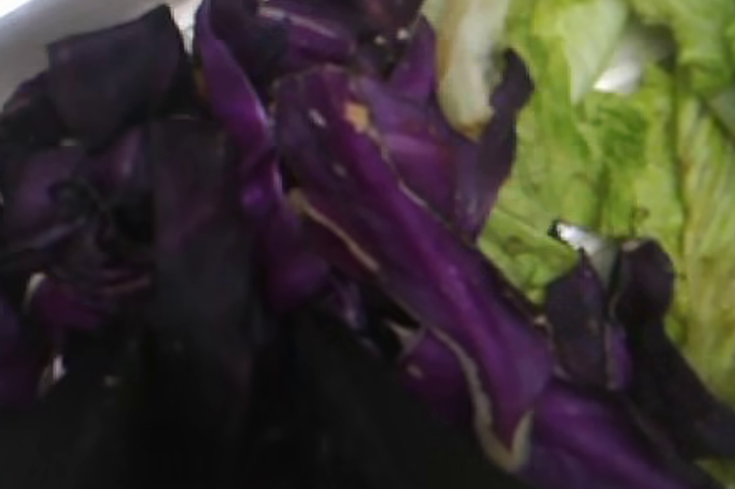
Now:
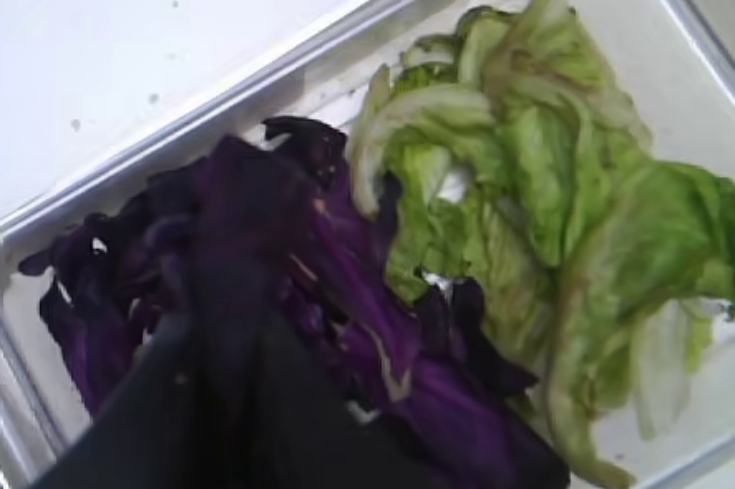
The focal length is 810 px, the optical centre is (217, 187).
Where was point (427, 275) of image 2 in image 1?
[568, 234]
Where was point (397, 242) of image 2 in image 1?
[517, 177]
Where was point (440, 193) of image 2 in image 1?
[600, 81]
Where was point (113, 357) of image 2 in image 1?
out of view
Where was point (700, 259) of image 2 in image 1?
out of view
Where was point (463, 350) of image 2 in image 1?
[628, 369]
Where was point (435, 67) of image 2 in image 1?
out of view
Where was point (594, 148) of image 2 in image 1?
out of view
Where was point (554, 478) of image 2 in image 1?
out of view
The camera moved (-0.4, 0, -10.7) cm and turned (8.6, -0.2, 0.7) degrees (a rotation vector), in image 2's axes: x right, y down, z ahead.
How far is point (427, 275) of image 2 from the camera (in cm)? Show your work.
In image 1: (568, 234)
Lens distortion: small
Corrected for the turn = (568, 234) rotated by (-8.6, 0.2, -0.7) degrees = (580, 354)
Disparity in x = 580 − 427 = 153 px
Pixels from centre = 580 − 217 = 363 px
Depth = (focal length × move right − pixels from centre × move ahead) / disparity = (810 × (-0.4) − 363 × (-10.7)) / 153 = (-324 − (-3884.1)) / 153 = 3560.1 / 153 = 23.3 cm
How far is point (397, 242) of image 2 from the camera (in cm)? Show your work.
In image 1: (517, 177)
Lens distortion: small
Corrected for the turn = (517, 177) rotated by (-8.6, 0.2, -0.7) degrees = (524, 296)
Disparity in x = 524 − 397 = 127 px
Pixels from centre = 524 − 217 = 307 px
Depth = (focal length × move right − pixels from centre × move ahead) / disparity = (810 × (-0.4) − 307 × (-10.7)) / 127 = (-324 − (-3284.9)) / 127 = 2960.9 / 127 = 23.3 cm
